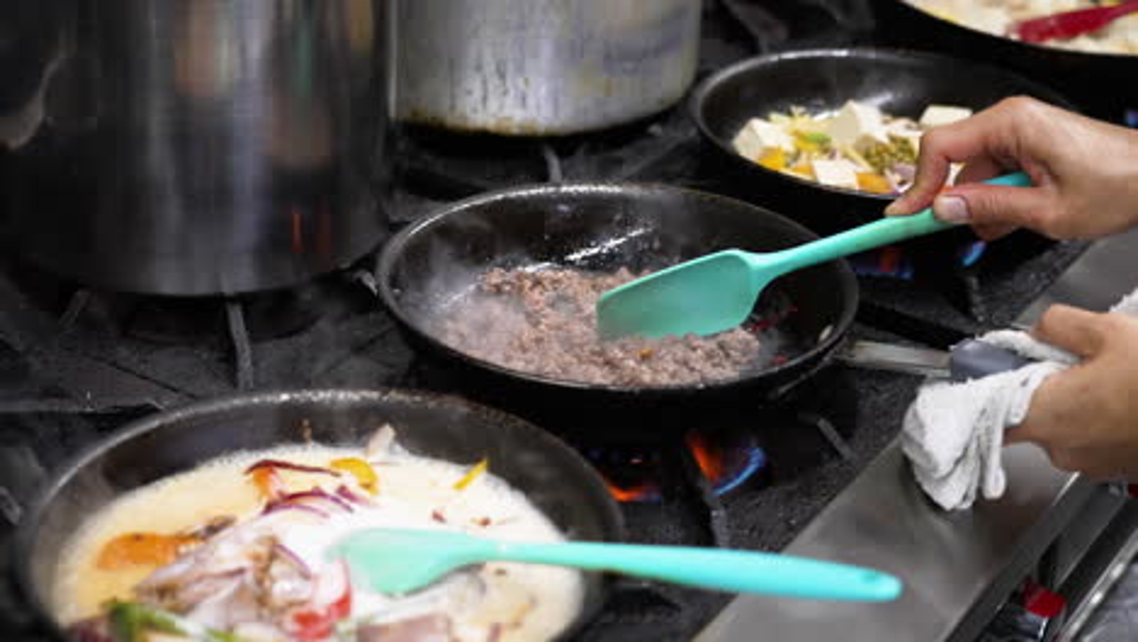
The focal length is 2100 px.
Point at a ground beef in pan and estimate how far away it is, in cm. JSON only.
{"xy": [570, 334], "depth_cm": 121.4}
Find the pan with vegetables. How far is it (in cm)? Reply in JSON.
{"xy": [837, 127], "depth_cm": 150.4}
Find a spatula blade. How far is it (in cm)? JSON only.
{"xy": [682, 300], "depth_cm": 121.4}
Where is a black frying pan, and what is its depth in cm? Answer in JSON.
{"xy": [609, 249], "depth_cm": 131.4}
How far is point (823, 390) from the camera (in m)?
1.23
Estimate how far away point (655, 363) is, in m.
1.19
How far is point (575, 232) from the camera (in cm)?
130.1
